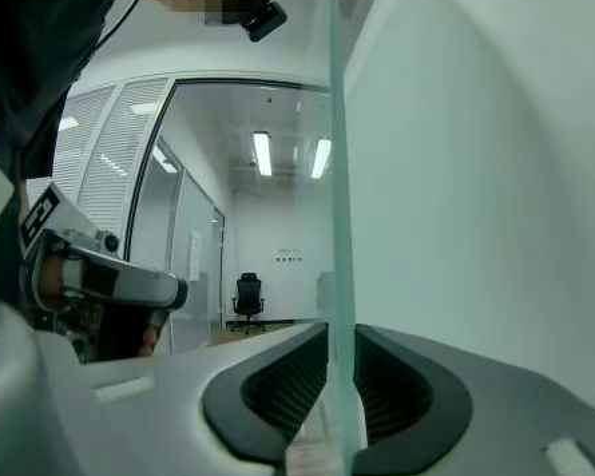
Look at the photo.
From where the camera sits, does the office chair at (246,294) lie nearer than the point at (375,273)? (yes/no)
No

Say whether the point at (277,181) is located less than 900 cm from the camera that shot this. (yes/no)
Yes

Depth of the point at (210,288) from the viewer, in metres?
Around 2.964 m

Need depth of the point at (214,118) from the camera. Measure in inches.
Around 104.4 in

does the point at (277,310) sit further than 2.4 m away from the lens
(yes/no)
Yes

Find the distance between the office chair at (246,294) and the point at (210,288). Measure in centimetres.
Around 69.0 cm

